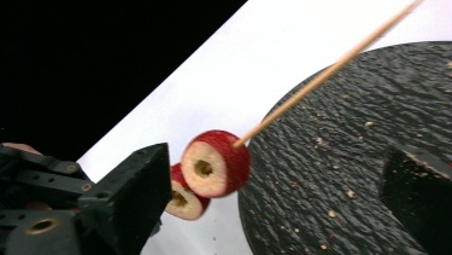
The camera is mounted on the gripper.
Given the plate and the fruit at (215, 163), the farther one from the lens is the plate.
The fruit at (215, 163) is roughly three centimetres across.
